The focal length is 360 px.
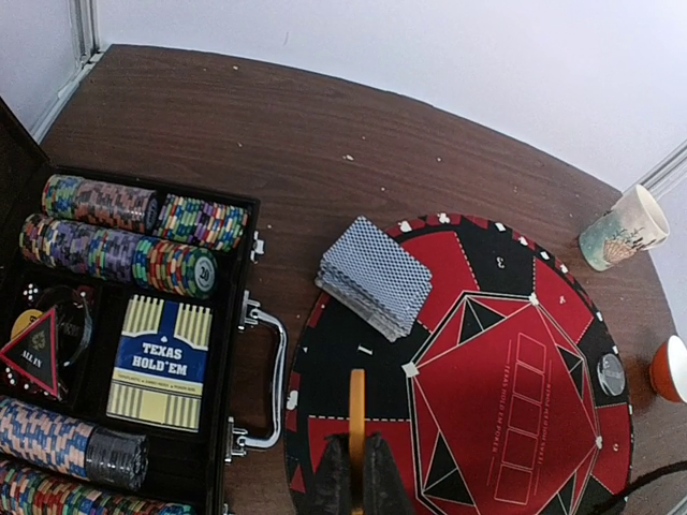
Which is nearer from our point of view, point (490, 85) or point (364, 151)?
point (364, 151)

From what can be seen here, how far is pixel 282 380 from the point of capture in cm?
26.9

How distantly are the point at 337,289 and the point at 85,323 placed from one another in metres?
0.201

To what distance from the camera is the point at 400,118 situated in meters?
0.493

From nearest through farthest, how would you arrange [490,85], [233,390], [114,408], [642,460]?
[114,408], [233,390], [642,460], [490,85]

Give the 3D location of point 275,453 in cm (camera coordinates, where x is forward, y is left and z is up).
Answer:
(24.2, 5.9, -13.7)

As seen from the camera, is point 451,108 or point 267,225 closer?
point 267,225

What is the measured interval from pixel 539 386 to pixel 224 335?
12.94 inches

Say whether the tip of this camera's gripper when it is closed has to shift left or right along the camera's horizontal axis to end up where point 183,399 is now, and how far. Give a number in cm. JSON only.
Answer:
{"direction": "left", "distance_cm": 11.7}

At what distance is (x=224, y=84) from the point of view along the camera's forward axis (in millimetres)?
406

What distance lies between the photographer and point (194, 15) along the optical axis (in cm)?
38.8

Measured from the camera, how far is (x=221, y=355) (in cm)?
22.7

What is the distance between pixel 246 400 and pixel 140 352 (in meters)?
0.087

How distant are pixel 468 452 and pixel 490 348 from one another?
4.40 inches

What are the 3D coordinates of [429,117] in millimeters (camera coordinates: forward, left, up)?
(525, -119, 238)

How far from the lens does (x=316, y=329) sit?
0.298 metres

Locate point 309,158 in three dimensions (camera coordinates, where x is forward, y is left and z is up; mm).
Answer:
(391, 50, 125)

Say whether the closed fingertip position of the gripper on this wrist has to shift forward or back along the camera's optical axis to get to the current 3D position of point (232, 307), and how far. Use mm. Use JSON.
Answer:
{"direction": "forward", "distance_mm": 152}

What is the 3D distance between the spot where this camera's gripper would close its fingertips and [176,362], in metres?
0.183

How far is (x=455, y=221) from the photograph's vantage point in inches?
16.64

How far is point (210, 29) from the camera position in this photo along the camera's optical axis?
413mm

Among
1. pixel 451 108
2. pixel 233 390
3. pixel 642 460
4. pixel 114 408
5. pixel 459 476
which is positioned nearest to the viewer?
pixel 114 408

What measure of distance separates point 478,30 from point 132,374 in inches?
22.97

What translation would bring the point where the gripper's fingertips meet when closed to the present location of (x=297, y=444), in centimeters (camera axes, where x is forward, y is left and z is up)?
(15.5, 4.4, -8.0)

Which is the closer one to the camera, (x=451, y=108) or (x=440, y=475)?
(x=440, y=475)

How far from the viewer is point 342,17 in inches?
16.44

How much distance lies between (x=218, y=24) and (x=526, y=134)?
56.5cm
